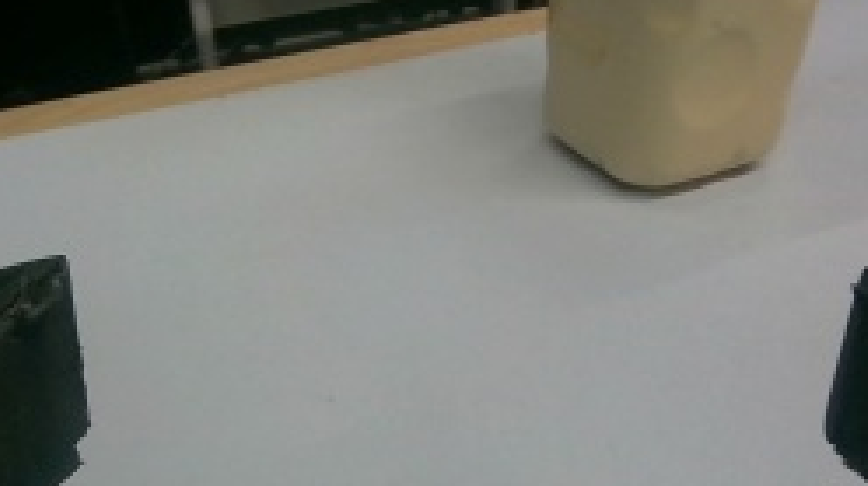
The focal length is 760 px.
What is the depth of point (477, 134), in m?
0.370
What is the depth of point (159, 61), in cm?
171.5
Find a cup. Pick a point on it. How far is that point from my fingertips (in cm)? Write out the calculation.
Where the fingertips would meet: pixel (449, 313), depth ≈ 11.4 cm
Cup: pixel (680, 29), depth ≈ 27.0 cm
Forward = object depth − fingertip depth = 27.0 − 11.4 = 15.6 cm
Right of the fingertips ≈ 9.6 cm
Down from the fingertips ≈ -9.1 cm
Distance = √(forward² + right² + down²) = √(15.6² + 9.6² + (-9.1)²) = 20.5 cm
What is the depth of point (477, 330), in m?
0.251
